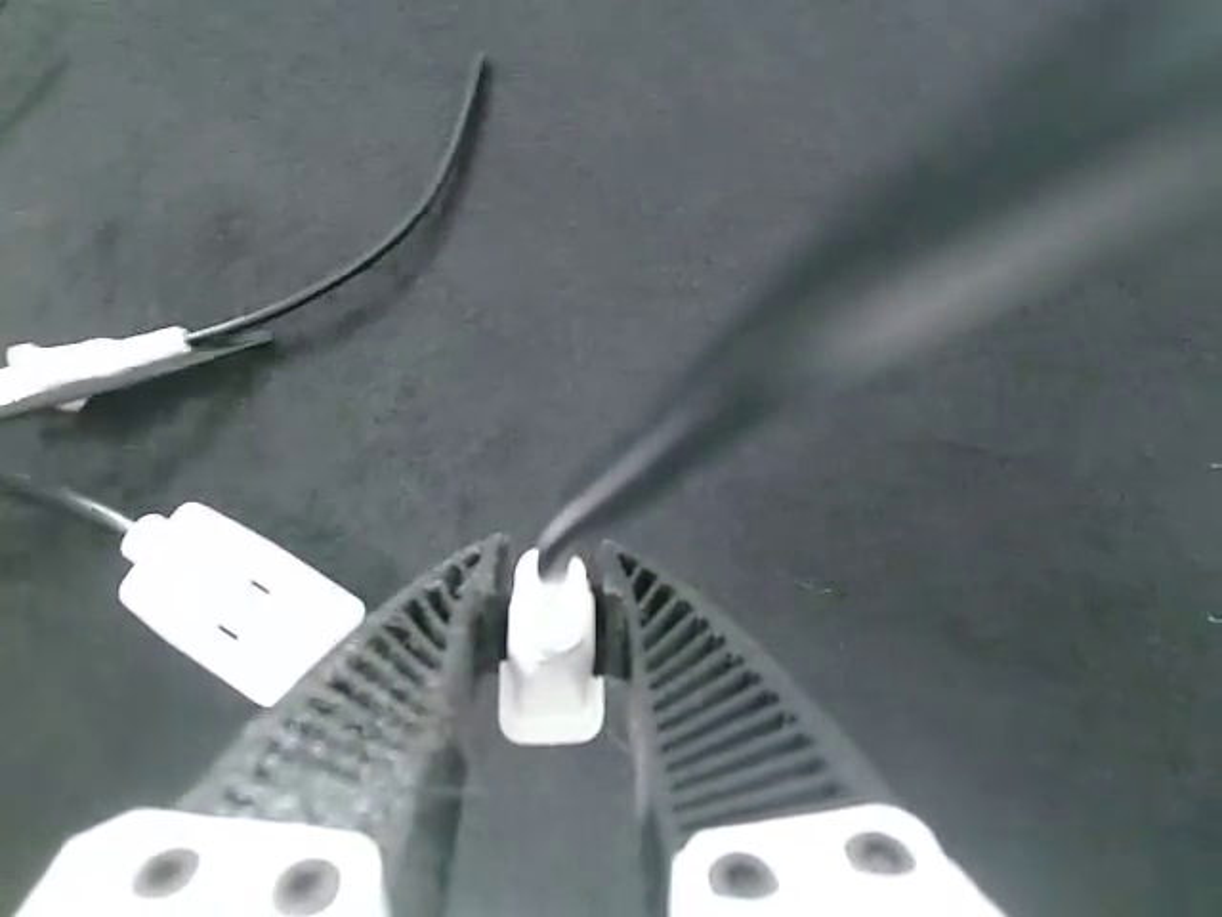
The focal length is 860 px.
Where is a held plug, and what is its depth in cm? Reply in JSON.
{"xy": [550, 650], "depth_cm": 11.9}
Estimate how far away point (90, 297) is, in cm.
24.0
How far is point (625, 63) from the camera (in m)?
0.25
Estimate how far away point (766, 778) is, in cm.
8.6
